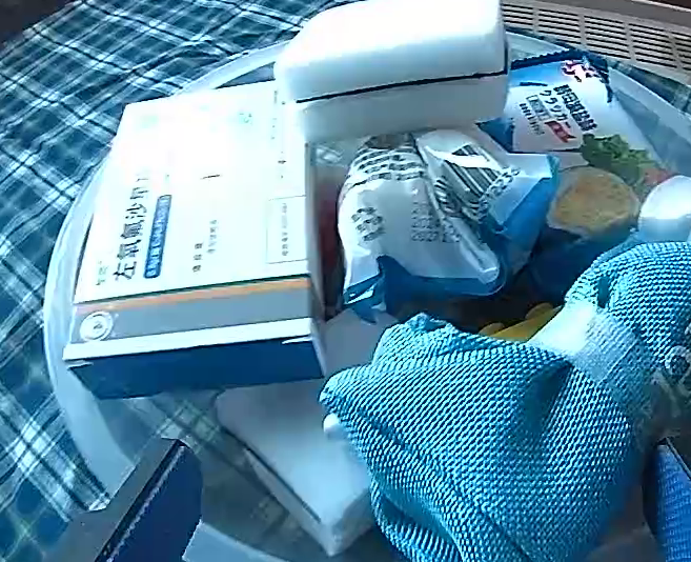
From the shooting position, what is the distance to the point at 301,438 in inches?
6.02

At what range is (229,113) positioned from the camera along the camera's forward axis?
19.9 centimetres

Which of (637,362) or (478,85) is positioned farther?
(478,85)

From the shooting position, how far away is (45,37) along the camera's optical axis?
0.355 m

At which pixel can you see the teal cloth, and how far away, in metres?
(528, 434), 0.101 metres

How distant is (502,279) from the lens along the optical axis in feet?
0.529

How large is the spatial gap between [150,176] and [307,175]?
48 millimetres

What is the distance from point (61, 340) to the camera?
0.169 meters

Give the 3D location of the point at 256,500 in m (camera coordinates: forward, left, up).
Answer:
(0.171, 0.026, -0.060)

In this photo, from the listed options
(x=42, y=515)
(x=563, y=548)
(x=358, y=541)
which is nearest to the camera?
(x=563, y=548)

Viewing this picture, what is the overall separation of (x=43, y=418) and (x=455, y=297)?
0.136 meters

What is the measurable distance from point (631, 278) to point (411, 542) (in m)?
0.064

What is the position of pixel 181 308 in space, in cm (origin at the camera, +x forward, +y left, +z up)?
(15.4, 4.0, -0.7)

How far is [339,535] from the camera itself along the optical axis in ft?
0.465

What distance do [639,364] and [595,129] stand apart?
4.18 inches

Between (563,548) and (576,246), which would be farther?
(576,246)

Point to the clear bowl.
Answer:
(65, 328)

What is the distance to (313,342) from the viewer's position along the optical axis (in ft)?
0.482

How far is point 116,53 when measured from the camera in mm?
328
